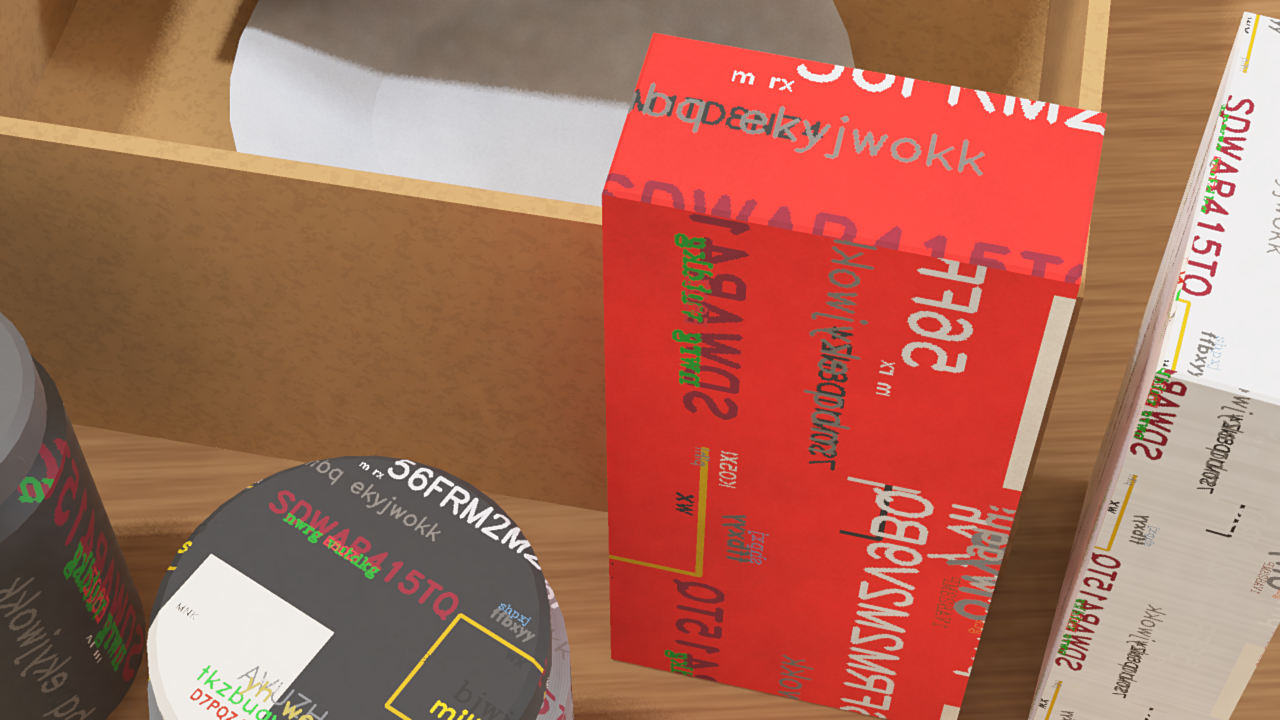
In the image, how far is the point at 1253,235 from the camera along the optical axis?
1.275ft

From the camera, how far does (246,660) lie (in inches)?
15.52

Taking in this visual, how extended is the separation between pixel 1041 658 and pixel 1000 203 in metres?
0.19

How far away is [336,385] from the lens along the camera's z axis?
0.53 metres

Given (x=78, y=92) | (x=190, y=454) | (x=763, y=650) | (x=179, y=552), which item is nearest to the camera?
(x=179, y=552)

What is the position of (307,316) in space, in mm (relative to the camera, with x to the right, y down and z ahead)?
(-78, -10, 510)

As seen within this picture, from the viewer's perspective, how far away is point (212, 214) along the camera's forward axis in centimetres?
48.4

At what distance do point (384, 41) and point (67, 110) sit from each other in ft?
0.31

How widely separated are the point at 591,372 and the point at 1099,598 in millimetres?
133

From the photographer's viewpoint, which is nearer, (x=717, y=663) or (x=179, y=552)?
(x=179, y=552)

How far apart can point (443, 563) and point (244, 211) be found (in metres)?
0.12

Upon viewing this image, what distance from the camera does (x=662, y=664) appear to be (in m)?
0.53

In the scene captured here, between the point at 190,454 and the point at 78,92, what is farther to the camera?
the point at 78,92

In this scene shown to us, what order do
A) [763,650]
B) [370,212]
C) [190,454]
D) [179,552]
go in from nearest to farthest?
[179,552] < [370,212] < [763,650] < [190,454]

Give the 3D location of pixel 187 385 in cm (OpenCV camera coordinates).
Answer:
(-11.4, 0.6, 54.7)

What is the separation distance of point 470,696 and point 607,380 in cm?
7.5

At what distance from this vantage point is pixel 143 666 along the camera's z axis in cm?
53.4

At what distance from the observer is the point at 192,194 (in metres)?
0.48

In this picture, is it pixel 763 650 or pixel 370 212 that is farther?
pixel 763 650

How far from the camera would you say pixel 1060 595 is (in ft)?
1.77

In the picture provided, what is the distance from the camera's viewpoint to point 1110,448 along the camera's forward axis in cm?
48.1

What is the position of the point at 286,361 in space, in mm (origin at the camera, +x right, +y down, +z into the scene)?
(-86, 0, 529)

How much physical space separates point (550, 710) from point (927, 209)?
118 millimetres
